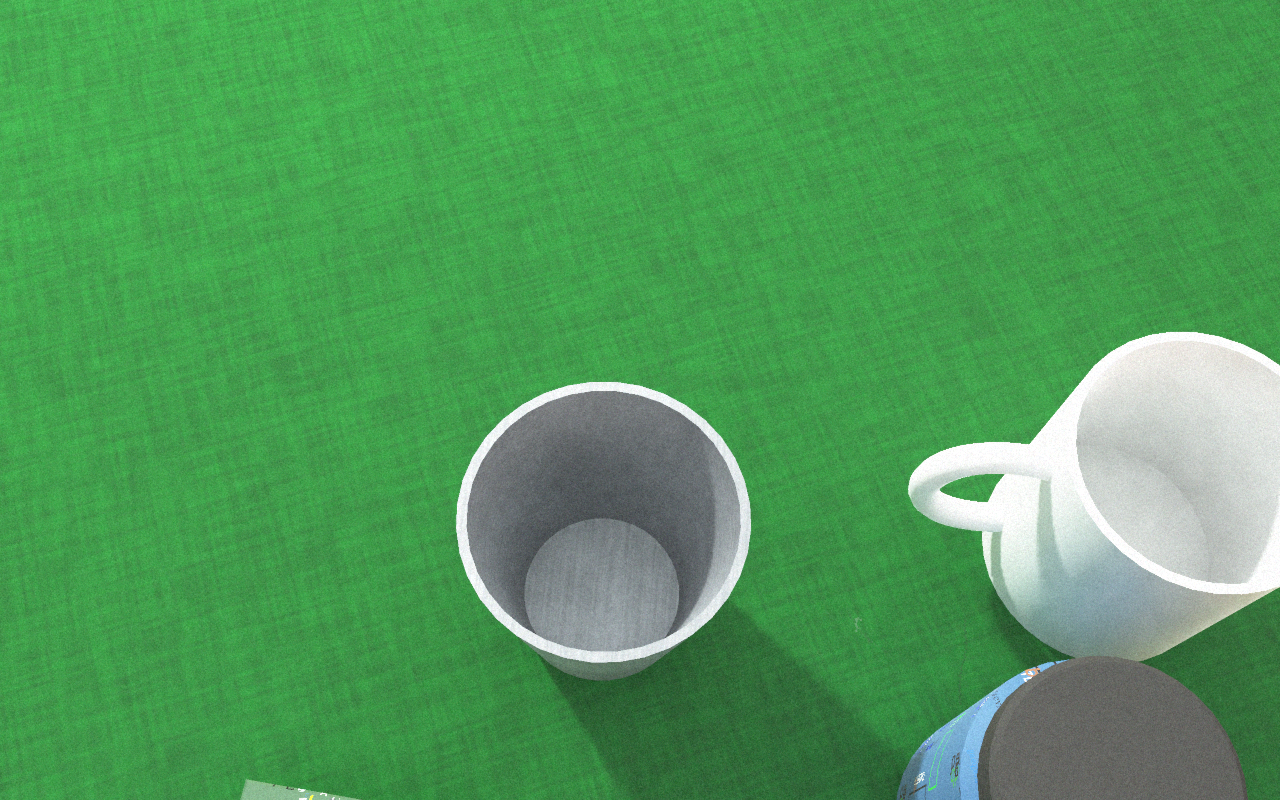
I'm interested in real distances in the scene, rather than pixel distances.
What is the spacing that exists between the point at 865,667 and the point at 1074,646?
0.071 metres

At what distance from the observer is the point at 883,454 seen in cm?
48.9

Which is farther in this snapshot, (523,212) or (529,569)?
(523,212)

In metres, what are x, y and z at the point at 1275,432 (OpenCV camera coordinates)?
(0.201, 0.010, 0.420)

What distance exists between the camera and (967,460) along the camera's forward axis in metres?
0.407

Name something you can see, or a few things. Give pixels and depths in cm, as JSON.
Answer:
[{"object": "cup", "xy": [603, 526], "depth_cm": 47.0}]

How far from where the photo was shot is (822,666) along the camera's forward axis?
45.7 cm

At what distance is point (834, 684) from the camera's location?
0.455 m

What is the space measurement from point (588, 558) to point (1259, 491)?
0.225 metres

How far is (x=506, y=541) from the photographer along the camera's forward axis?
431 mm

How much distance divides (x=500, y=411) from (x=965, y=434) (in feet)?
0.567

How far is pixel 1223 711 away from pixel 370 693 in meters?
0.291

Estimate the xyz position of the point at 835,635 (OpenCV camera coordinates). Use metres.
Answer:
(0.068, 0.082, 0.461)

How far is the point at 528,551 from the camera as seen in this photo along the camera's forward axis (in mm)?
457

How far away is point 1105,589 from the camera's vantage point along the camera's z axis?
1.324ft

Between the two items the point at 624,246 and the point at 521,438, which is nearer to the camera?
the point at 521,438

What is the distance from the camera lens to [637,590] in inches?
18.16

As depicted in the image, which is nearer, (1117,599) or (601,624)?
(1117,599)
